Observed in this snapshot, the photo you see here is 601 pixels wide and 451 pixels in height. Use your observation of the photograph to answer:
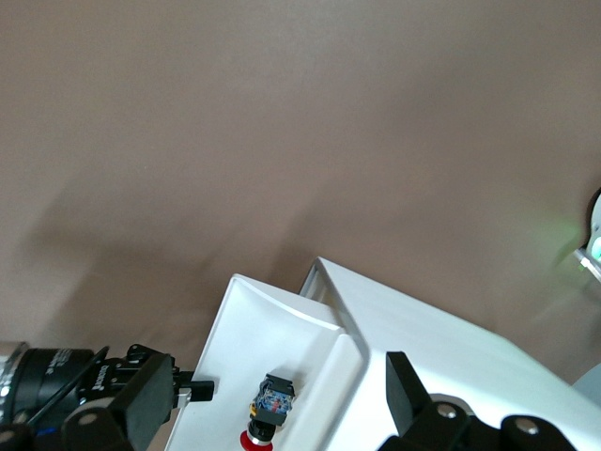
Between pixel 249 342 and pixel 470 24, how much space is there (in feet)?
1.677

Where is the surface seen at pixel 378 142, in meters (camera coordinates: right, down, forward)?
(0.109, -0.121, 0.521)

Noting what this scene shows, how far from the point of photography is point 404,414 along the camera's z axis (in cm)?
12.2

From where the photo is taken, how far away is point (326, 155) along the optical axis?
0.517 meters

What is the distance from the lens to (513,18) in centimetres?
50.4

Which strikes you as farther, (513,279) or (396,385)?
(513,279)

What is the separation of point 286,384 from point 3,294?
1.399ft

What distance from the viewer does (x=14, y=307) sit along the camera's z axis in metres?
0.514

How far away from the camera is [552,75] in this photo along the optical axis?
1.733 ft

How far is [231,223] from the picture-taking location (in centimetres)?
52.2

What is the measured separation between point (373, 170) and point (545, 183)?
11.02 inches

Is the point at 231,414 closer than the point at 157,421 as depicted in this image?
No

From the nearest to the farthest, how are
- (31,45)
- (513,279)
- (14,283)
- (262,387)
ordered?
(262,387), (31,45), (14,283), (513,279)

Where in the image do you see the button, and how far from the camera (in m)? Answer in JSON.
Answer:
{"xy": [273, 400], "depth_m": 0.388}

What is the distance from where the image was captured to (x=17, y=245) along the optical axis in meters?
0.497

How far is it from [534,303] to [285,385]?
0.464 meters

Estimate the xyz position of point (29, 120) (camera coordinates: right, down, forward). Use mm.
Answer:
(-353, -137, 465)

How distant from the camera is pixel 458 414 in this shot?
0.334ft
